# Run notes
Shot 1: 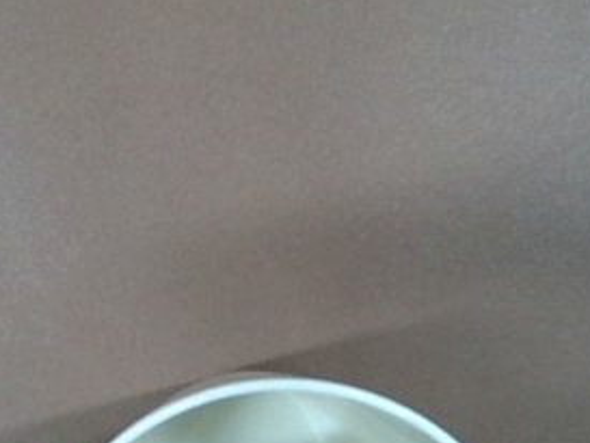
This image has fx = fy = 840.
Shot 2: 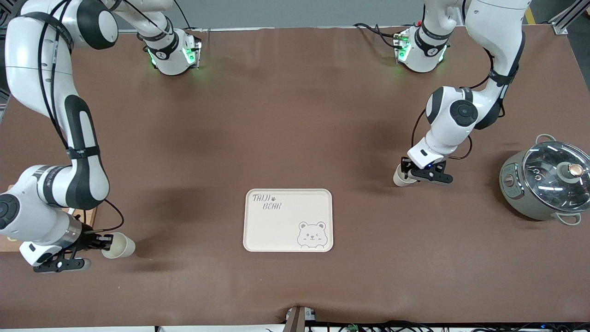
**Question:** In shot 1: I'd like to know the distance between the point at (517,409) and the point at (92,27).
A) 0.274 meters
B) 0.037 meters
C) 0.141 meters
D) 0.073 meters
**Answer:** C

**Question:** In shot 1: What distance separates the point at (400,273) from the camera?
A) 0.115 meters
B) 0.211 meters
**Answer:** B

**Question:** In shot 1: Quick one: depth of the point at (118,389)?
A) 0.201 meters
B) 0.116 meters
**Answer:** A

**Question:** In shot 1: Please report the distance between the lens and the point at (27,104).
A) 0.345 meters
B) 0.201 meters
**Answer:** B

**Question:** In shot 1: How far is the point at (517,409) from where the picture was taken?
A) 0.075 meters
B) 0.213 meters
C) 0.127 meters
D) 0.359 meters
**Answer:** B

